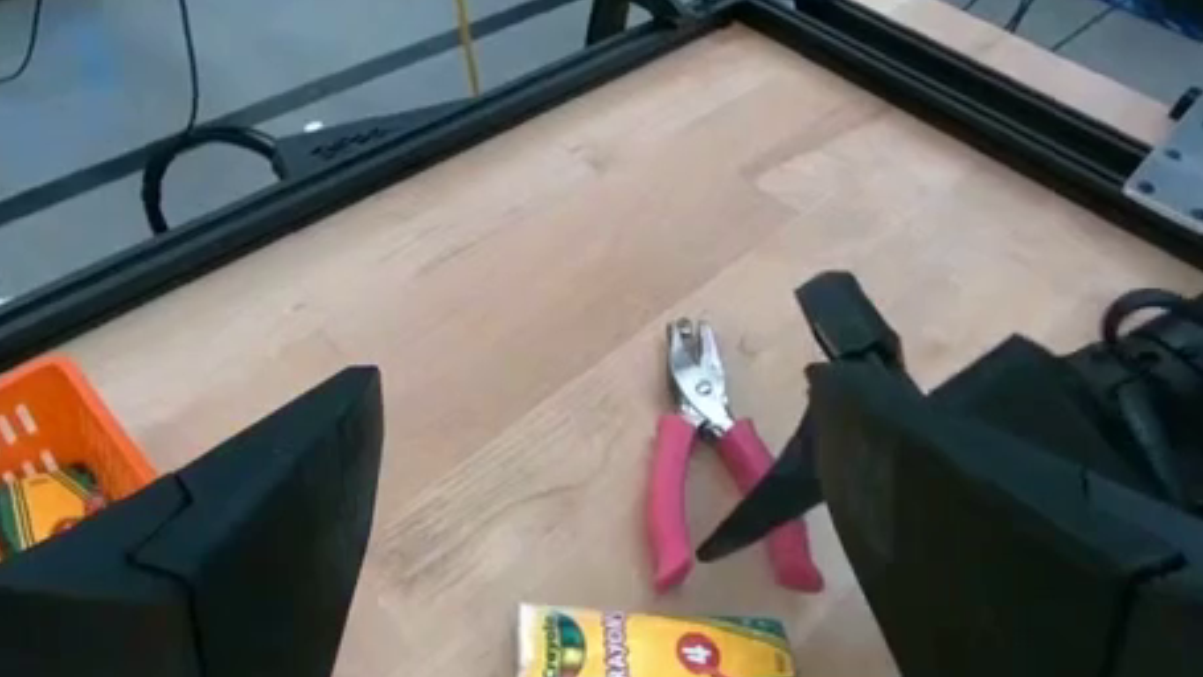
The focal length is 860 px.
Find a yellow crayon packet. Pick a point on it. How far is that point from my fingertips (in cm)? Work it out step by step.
Where the fingertips would meet: at (591, 394), depth ≈ 11.0 cm
Yellow crayon packet: at (620, 659), depth ≈ 28.9 cm
Forward = object depth - fingertip depth = 28.9 - 11.0 = 17.9 cm
Right of the fingertips ≈ 2.6 cm
Down from the fingertips ≈ 12.2 cm
Total distance = √(forward² + right² + down²) = √(17.9² + 2.6² + 12.2²) = 21.8 cm
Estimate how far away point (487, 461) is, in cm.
36.0
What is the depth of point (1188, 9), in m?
2.569
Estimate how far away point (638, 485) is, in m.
0.358
